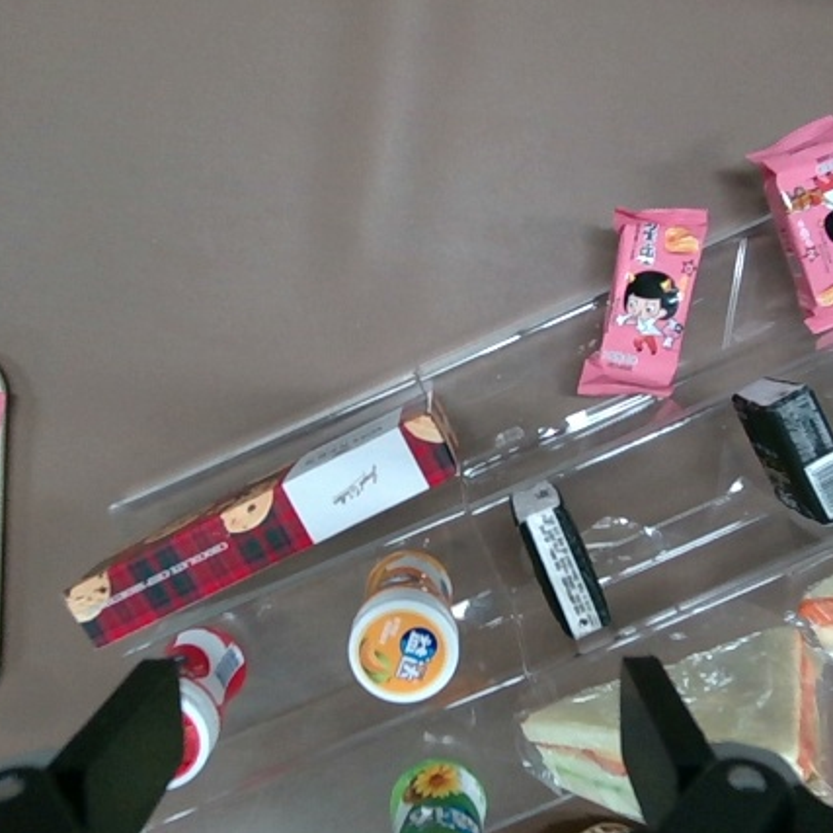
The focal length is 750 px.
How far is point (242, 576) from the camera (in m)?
0.427
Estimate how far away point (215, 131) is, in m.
0.507
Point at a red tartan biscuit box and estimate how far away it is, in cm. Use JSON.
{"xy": [396, 455], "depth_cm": 41.7}
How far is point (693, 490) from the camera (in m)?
0.532
